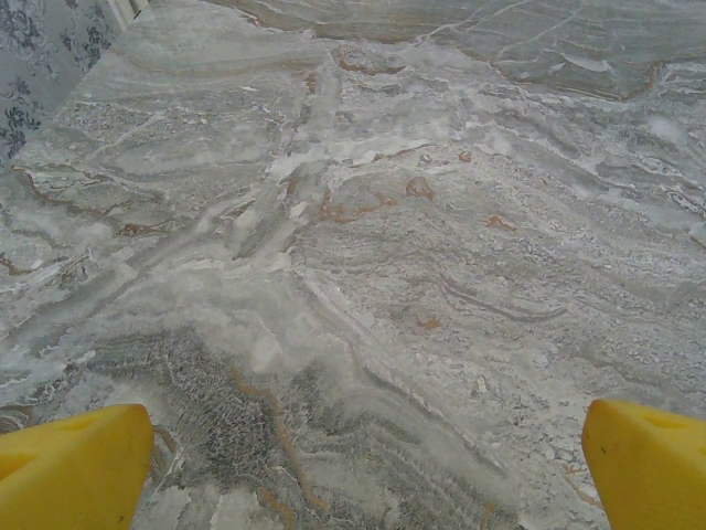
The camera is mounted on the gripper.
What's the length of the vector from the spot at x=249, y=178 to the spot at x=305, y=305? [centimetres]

The Euclidean distance from the spot at x=249, y=178 to the spot at x=305, y=305 measures 8.6 cm.

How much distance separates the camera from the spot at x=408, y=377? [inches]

From the lens, the spot at x=408, y=377 is about 6.3 in away.

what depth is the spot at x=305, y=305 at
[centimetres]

Relative to the camera, the spot at x=305, y=305 sits at a depth of 18.2 cm.

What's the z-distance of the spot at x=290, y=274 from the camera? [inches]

Seen from the camera, the spot at x=290, y=274 lies at a depth of 7.5 in.

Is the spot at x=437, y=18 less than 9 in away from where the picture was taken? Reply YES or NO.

NO

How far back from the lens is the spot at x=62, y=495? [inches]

The spot at x=62, y=495 lies at roughly 2.7 in from the camera.

